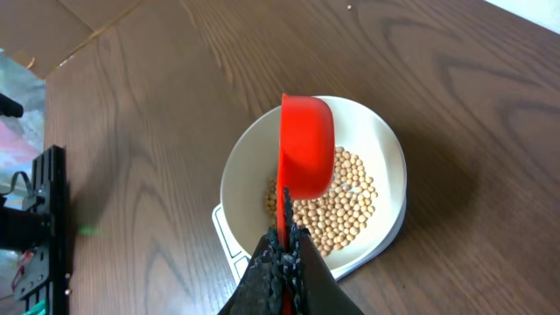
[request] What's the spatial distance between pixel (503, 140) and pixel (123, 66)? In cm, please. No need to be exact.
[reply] 73 centimeters
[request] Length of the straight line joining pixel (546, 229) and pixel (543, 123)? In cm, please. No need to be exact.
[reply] 11 centimeters
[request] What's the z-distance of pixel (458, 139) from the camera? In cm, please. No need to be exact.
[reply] 31 centimeters
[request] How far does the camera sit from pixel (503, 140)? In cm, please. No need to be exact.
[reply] 30 centimeters
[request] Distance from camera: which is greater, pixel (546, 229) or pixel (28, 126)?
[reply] pixel (28, 126)
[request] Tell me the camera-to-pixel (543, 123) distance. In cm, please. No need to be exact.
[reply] 29 centimeters
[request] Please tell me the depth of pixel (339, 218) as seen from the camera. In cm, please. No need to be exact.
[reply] 28 centimeters
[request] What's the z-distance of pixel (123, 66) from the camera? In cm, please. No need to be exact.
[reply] 67 centimeters
